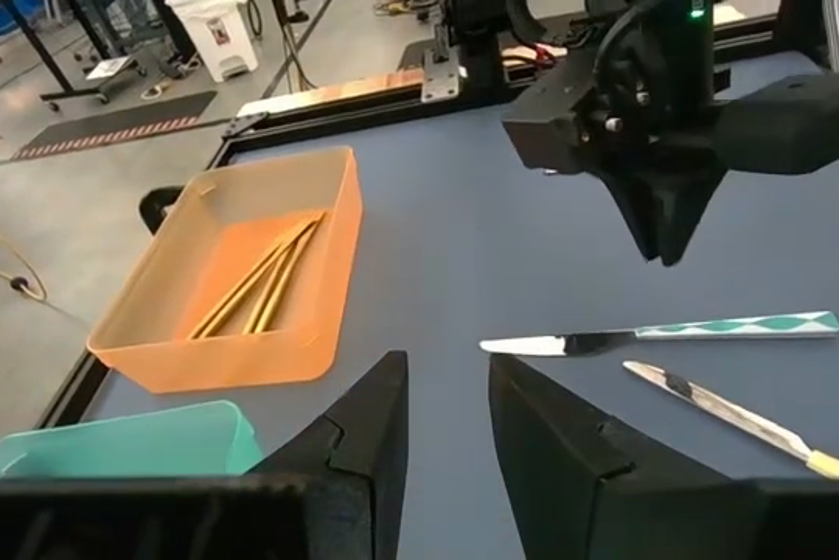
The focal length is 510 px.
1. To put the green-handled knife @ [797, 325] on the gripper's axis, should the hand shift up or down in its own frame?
Down
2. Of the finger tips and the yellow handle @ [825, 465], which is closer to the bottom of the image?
The yellow handle @ [825, 465]
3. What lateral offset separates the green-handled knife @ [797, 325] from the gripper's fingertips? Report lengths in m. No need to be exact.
Right: 0.24 m
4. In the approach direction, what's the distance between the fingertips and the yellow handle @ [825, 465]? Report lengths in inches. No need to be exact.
5 in
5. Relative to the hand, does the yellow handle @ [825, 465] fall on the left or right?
Right
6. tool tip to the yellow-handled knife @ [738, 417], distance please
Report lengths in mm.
264 mm
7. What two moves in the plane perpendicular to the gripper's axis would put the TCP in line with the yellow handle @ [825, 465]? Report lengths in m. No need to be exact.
Right: 0.21 m, down: 0.12 m
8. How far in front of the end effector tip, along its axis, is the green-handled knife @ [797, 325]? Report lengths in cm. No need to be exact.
19 cm
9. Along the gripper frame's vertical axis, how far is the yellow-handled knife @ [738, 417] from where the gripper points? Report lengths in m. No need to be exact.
Down: 0.12 m
